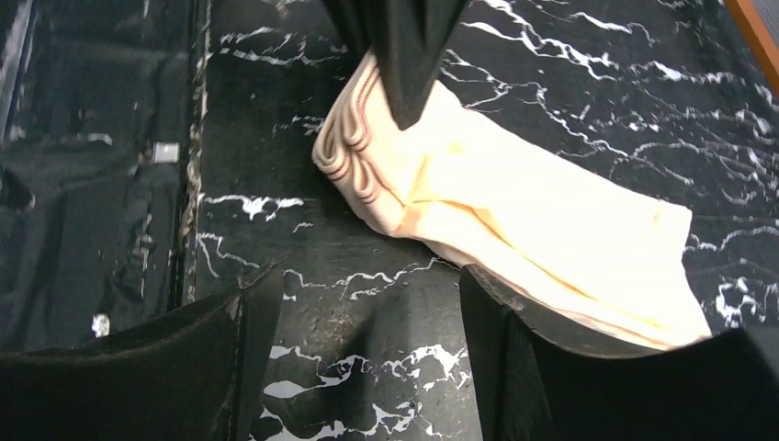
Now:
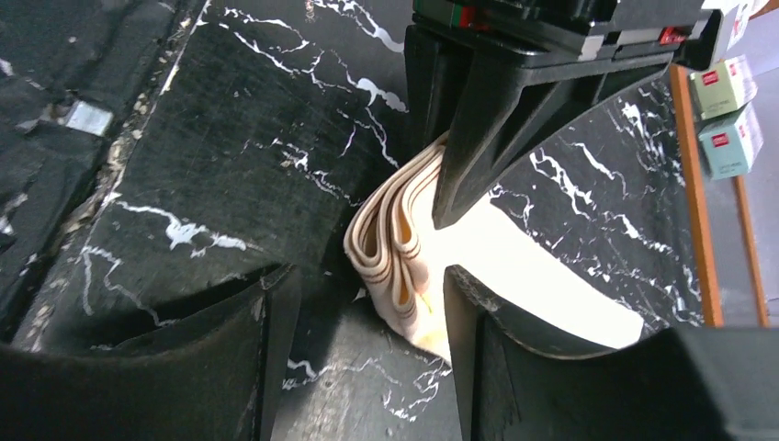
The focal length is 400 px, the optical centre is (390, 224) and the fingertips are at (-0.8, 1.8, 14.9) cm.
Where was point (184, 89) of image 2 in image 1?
[216, 108]
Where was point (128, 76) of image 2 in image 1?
[178, 115]
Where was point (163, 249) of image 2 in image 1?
[246, 221]
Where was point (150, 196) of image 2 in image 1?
[223, 188]
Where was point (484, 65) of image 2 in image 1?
out of view
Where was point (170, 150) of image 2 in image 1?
[223, 153]
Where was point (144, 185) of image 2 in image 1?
[217, 182]
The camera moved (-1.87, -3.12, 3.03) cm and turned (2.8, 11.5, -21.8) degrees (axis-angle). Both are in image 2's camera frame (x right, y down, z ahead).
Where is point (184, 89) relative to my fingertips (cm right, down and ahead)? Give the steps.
In image 1: (216, 108)
Lens distortion: small
Without the rotation = (216, 108) rotated by (-2.8, -11.5, 21.8) degrees = (176, 41)
Parallax in y = 41 − 89 = -48 px
Pixels from centre = 41 − 224 = -183 px
Depth = (focal length × move down − pixels from centre × move ahead) / parallax = (400 × (-3.12) − (-183) × 3.03) / (-48) = (-1248 − (-554.49)) / (-48) = -693.51 / (-48) = 14.4 cm
Right of the camera ≈ -7.5 cm
Down from the camera ≈ -5.0 cm
Offset = (right, down, depth) − fingertips = (-7.5, -5.0, 14.4) − (-0.8, 1.8, 14.9) = (-6.7, -6.8, -0.5) cm
If I closed now, would that point be between the fingertips? no
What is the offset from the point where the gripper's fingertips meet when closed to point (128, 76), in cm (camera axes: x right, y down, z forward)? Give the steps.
In image 1: (178, 115)
Lens distortion: small
Without the rotation = (178, 115) rotated by (-2.8, -11.5, 21.8) degrees = (131, 29)
Parallax in y = 29 − 76 = -47 px
Pixels from centre = 29 − 224 = -195 px
Depth = (focal length × move down − pixels from centre × move ahead) / parallax = (400 × (-3.12) − (-195) × 3.03) / (-47) = (-1248 − (-590.85)) / (-47) = -657.15 / (-47) = 14.0 cm
Right of the camera ≈ -9.3 cm
Down from the camera ≈ -5.3 cm
Offset = (right, down, depth) − fingertips = (-9.3, -5.3, 14.0) − (-0.8, 1.8, 14.9) = (-8.5, -7.1, -0.9) cm
If I closed now, would that point be between the fingertips? no
